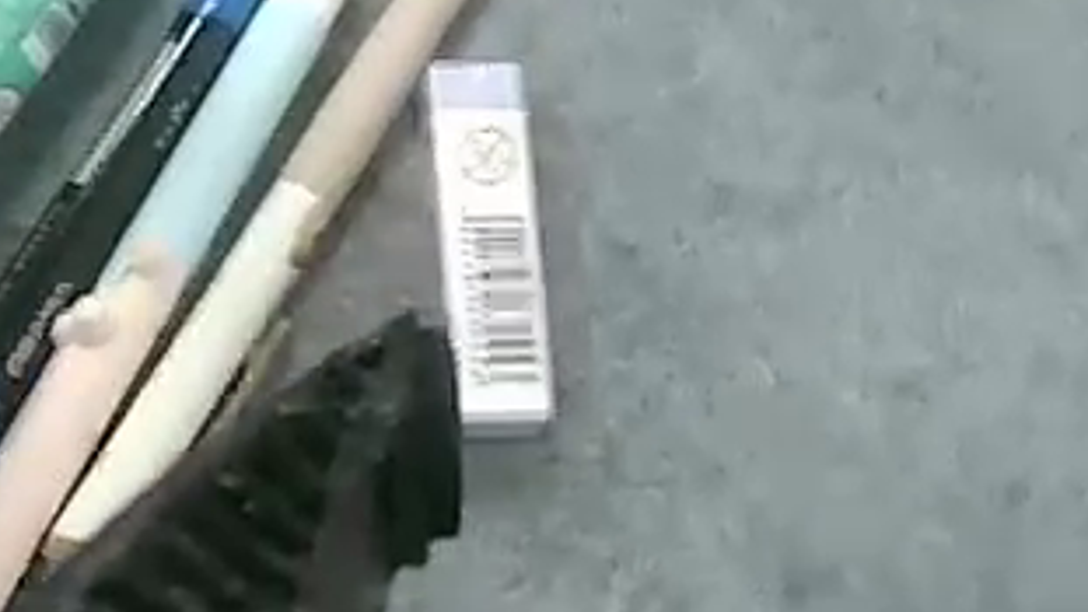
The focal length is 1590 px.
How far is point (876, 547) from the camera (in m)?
0.263
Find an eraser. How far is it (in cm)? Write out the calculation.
Pixel: (488, 250)
Opposite edges: (474, 61), (506, 434)
Apparent size = sqrt((506 - 474)^2 + (434 - 61)^2) = 374 px
Real size ≈ 6.1 cm
Depth = focal length * real size / apparent size = 1590 * 6.1 / 374 = 25.9 cm
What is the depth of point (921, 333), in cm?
27.8
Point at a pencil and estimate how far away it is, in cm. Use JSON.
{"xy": [358, 120], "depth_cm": 26.1}
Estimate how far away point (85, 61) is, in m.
0.261
